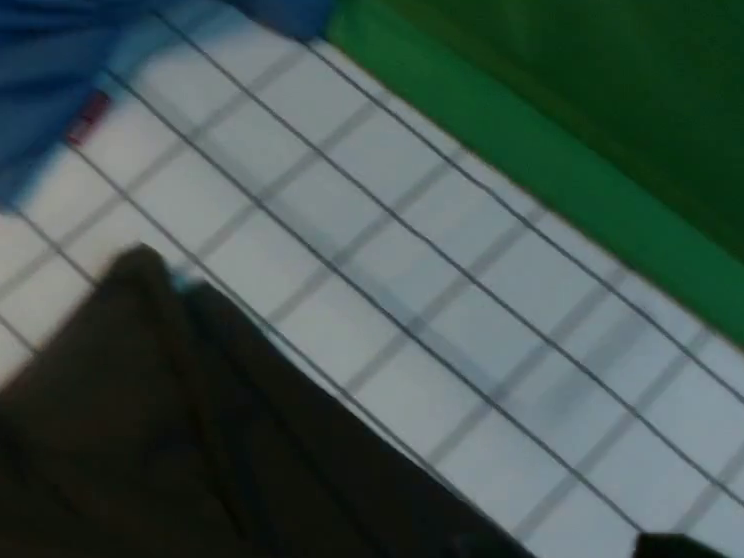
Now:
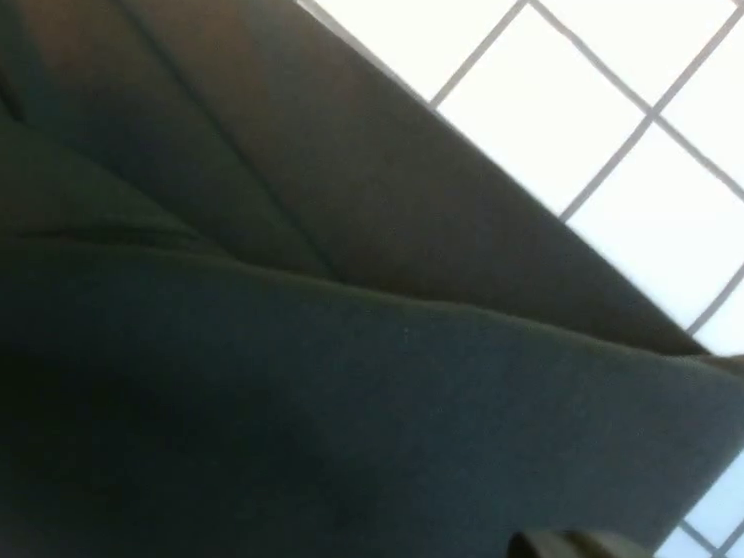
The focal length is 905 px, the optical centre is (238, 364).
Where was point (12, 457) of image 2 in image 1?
out of view
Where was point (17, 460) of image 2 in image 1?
out of view
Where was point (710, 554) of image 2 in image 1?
out of view
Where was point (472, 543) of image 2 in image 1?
out of view
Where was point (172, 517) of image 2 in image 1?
out of view
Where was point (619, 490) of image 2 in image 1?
out of view
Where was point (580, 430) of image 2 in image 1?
out of view
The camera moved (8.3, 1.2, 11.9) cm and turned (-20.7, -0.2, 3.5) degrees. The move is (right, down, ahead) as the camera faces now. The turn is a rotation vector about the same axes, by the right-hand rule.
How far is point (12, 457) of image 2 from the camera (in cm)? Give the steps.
Same point in image 1: out of view, so can't triangulate
Estimated depth ≈ 23.6 cm
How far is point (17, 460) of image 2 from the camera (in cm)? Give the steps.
Same point in image 1: out of view, so can't triangulate
Estimated depth ≈ 23.6 cm
